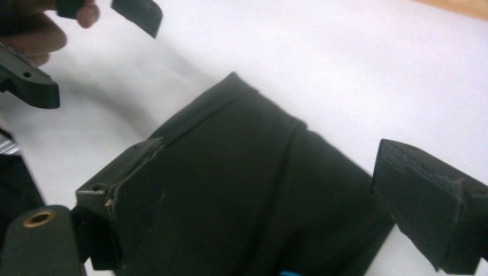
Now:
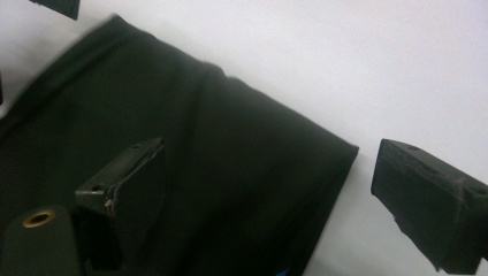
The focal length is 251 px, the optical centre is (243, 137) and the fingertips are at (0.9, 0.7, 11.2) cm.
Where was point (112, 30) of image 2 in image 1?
[228, 85]
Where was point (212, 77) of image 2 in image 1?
[301, 129]
